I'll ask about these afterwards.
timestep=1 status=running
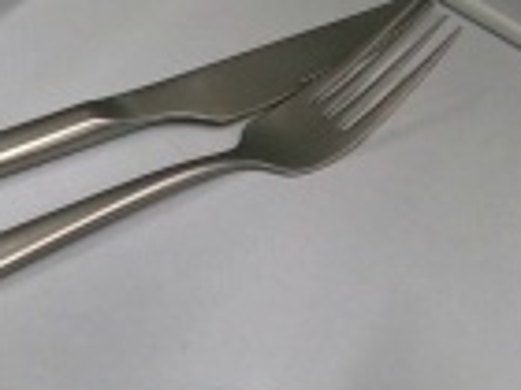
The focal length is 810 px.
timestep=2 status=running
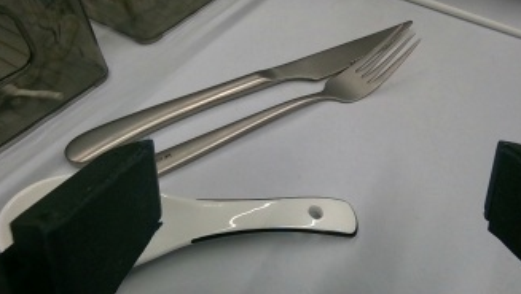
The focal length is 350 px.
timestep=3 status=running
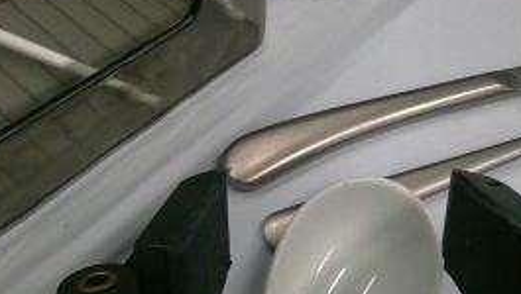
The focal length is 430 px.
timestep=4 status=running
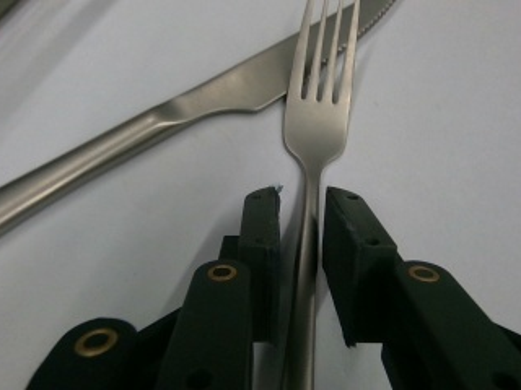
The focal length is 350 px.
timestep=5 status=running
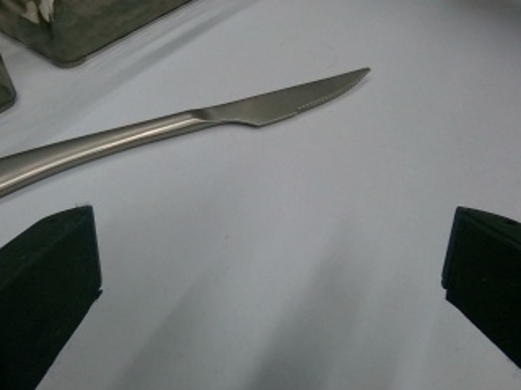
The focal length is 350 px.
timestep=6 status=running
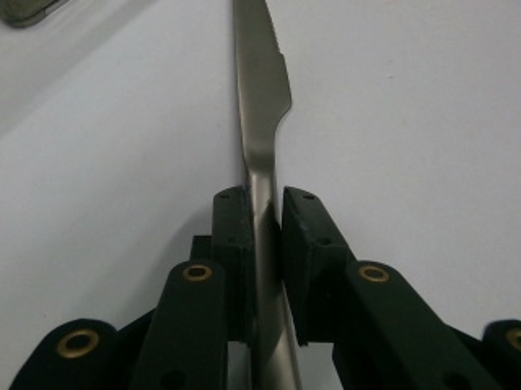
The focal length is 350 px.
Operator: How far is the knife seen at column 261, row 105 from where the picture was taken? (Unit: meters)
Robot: It's 0.129 meters away.
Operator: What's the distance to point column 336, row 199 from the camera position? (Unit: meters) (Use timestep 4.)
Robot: The camera is 0.090 meters from point column 336, row 199.
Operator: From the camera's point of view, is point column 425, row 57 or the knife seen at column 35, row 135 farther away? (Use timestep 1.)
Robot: Point column 425, row 57 is the farther one.
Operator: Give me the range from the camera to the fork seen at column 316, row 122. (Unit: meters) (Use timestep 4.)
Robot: That's 0.126 meters.
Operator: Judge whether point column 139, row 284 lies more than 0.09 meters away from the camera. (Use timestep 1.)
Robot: yes
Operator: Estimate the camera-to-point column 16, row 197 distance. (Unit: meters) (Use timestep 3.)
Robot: It's about 0.124 meters away.
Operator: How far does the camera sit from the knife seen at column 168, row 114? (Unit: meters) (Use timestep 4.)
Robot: Maybe 0.124 meters.
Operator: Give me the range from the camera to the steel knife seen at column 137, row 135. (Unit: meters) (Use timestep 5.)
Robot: Somewhere near 0.167 meters.
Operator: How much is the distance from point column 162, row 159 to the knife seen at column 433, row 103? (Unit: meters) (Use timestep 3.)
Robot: That's roughly 0.098 meters.
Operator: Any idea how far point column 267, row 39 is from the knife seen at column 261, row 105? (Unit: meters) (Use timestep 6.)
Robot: Looks like 0.031 meters.
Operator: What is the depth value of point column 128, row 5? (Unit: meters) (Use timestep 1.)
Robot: Looks like 0.249 meters.
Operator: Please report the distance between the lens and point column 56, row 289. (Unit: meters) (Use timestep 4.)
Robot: Around 0.105 meters.
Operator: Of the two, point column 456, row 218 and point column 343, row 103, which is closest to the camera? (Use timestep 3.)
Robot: Point column 456, row 218 is in front.
